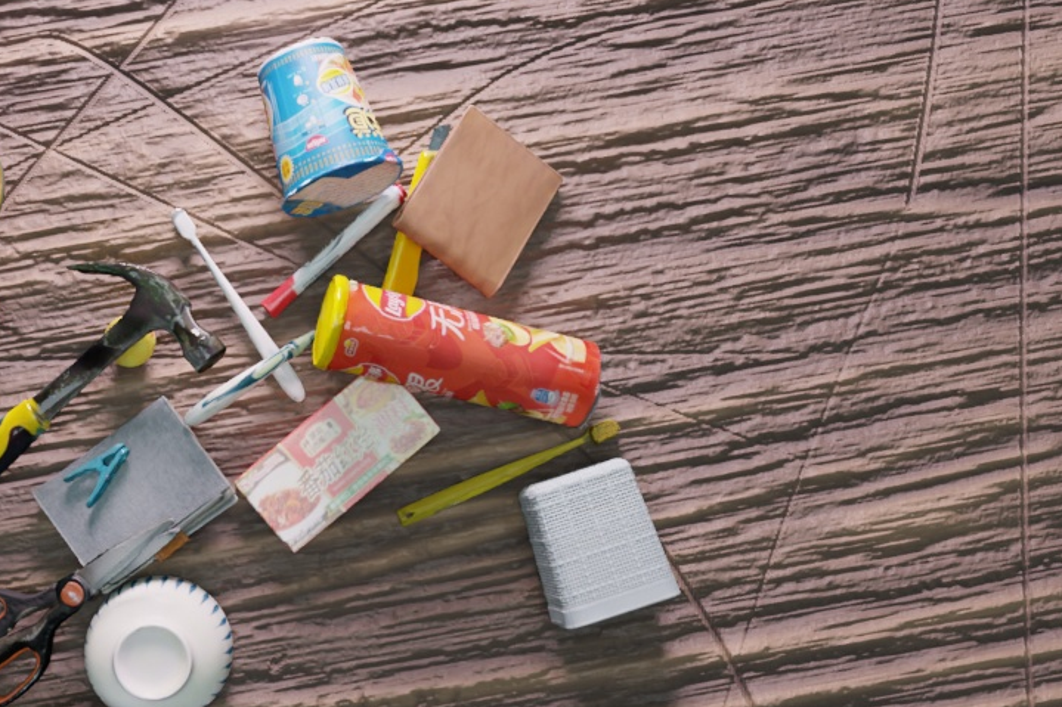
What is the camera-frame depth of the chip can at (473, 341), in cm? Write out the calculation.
Edge pixels: (318, 318), (597, 392)
Real size across the line of sight ≈ 22.0 cm
Apparent size = √((597 − 318)² + (392 − 318)²) = 289 px
Focal length ≈ 1360 px
Distance from the camera = focal length × real size / apparent size = 1360 × 22.0 / 289 = 103.5 cm
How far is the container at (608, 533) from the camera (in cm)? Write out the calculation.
Edge pixels: (571, 472), (618, 615)
Real size across the line of sight ≈ 11.6 cm
Apparent size = √((618 − 571)² + (615 − 472)²) = 151 px
Distance from the camera = focal length × real size / apparent size = 1360 × 11.6 / 151 = 104.5 cm
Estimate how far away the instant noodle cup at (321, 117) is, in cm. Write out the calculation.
Edge pixels: (276, 53), (353, 206)
Real size across the line of sight ≈ 13.1 cm
Apparent size = √((353 − 276)² + (206 − 53)²) = 171 px
Distance from the camera = focal length × real size / apparent size = 1360 × 13.1 / 171 = 104.2 cm
